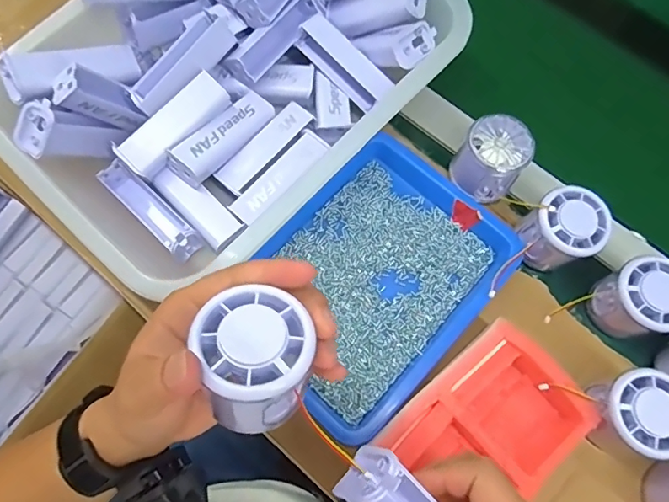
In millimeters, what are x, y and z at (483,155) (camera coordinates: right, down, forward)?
(122, -78, 400)

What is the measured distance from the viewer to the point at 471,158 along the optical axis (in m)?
0.409

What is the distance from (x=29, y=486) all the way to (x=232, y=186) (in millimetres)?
263

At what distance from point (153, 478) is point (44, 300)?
636 millimetres

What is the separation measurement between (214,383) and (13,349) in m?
0.744

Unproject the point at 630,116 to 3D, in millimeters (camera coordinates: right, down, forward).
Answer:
(496, -225, 818)

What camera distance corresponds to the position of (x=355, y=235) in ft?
1.412

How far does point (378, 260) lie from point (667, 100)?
0.662 metres

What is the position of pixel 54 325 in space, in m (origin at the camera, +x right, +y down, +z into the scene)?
(-0.459, 0.122, 0.800)

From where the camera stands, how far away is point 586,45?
82.0 cm

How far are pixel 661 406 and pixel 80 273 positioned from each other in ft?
2.711

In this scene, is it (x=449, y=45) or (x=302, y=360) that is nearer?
(x=302, y=360)

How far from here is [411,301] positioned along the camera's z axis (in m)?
0.411

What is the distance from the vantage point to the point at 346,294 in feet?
1.342

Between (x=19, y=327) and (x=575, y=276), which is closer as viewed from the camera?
(x=575, y=276)

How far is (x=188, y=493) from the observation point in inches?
11.95

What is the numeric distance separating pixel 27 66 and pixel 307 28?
0.747 ft

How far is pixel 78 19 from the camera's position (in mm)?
405

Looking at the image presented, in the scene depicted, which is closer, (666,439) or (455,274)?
(666,439)

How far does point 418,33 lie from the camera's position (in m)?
0.398

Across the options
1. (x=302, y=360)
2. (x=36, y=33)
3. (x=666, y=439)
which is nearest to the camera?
(x=302, y=360)

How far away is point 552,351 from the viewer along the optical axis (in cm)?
40.6

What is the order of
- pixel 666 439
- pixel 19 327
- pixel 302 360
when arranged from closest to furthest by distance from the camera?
pixel 302 360 → pixel 666 439 → pixel 19 327
